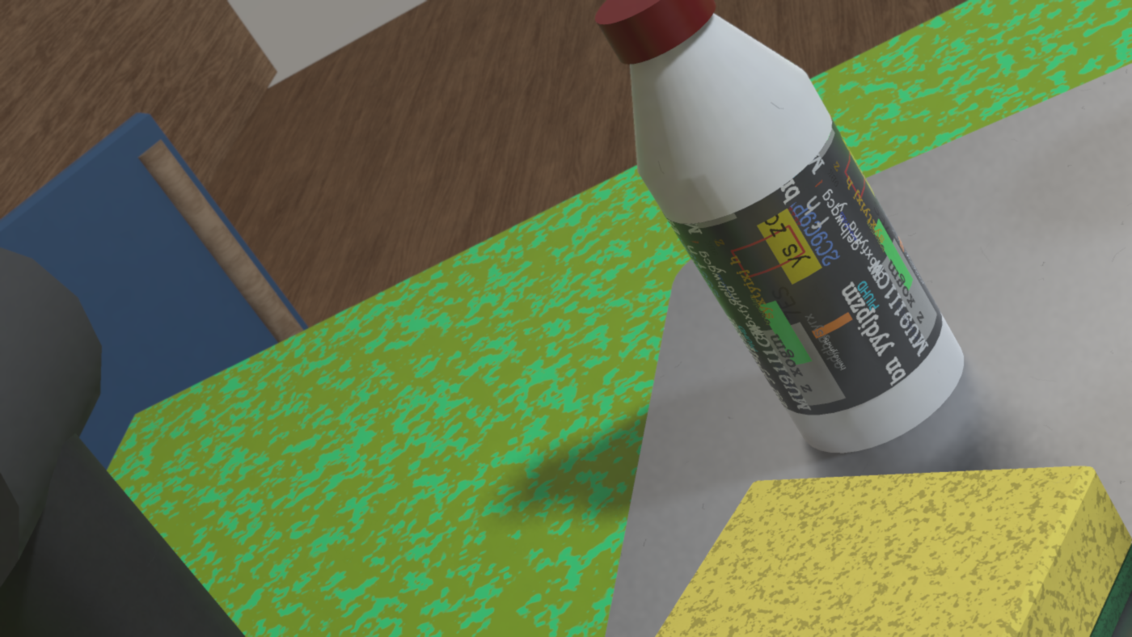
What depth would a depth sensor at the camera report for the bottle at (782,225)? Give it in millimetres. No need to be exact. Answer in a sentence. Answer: The camera is separated from the bottle at (782,225) by 499 millimeters.
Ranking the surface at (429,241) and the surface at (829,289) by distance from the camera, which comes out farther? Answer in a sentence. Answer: Comparing how far the surface at (429,241) and the surface at (829,289) are from the camera, the farther is the surface at (429,241).
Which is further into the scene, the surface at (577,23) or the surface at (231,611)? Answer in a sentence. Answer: When the surface at (577,23) and the surface at (231,611) are compared by camera distance, the farther is the surface at (577,23).
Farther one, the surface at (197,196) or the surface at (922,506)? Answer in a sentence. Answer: Comparing the surface at (922,506) and the surface at (197,196), the more distant object is the surface at (197,196).
